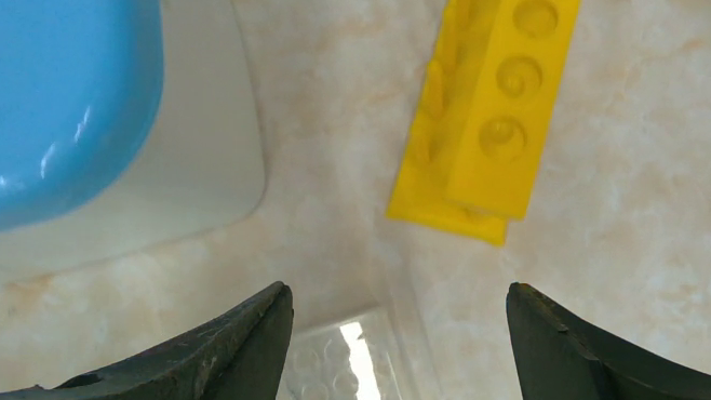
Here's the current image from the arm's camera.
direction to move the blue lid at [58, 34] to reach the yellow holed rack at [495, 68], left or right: right
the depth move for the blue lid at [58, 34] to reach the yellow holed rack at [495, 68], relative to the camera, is farther
